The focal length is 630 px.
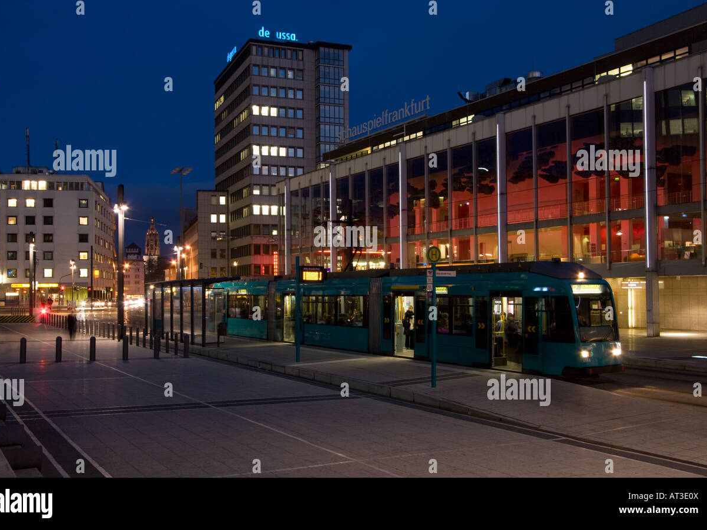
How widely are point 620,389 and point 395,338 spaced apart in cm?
832

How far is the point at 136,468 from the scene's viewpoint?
809cm

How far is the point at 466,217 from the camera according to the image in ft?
138

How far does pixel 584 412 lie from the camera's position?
40.2 feet

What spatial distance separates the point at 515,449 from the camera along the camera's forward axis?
31.0 feet

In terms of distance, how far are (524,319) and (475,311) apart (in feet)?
6.21

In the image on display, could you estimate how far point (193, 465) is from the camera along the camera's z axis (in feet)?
27.0

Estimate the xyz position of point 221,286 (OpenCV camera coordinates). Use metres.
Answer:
(-6.83, 1.11, 32.57)

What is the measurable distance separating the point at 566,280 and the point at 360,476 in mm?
10227

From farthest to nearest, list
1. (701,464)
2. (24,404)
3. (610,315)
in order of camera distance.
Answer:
(610,315) → (24,404) → (701,464)

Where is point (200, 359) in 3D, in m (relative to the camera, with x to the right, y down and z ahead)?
(-5.70, 3.51, 23.49)

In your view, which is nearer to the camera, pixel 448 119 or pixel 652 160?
pixel 652 160

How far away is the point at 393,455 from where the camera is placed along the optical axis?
8.91 metres

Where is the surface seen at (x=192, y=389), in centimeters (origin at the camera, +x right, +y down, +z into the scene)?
(-396, 307, 1550)

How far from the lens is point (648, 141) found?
1269 inches

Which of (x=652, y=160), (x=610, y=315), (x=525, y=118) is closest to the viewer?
(x=610, y=315)

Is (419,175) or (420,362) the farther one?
(419,175)

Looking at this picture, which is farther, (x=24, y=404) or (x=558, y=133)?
(x=558, y=133)

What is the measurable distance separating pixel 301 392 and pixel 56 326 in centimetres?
3645

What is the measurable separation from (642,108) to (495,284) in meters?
20.1

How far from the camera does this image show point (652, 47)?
44990 millimetres

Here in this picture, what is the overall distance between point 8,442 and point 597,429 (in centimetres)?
919

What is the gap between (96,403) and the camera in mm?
13315
